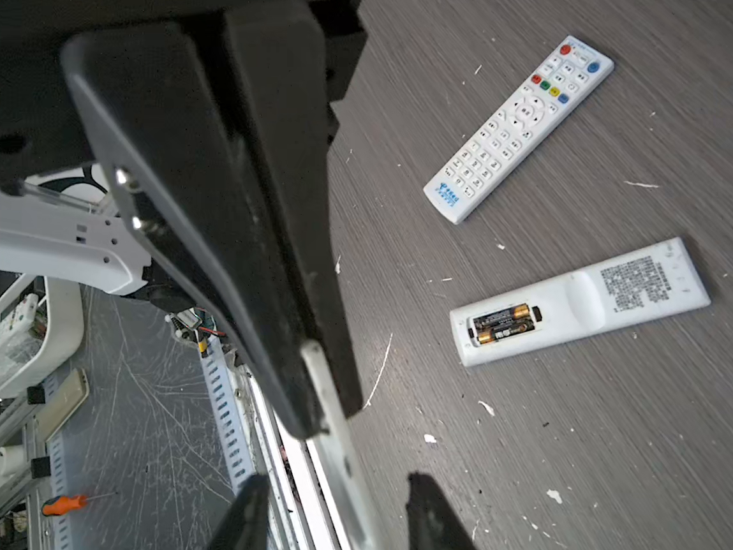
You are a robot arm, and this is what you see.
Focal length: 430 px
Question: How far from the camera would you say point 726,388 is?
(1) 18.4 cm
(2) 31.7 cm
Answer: 2

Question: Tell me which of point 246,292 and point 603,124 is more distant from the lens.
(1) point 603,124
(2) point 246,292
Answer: 1

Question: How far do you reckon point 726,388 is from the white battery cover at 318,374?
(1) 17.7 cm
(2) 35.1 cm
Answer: 2

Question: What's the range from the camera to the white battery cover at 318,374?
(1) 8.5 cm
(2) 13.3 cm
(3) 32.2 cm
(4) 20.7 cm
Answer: 1

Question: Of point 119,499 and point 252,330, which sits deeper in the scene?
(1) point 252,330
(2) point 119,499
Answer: 2

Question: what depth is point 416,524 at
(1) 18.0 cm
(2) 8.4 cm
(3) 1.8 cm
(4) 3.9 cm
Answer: 2

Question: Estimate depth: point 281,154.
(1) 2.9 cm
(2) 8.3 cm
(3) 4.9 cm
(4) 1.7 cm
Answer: 2

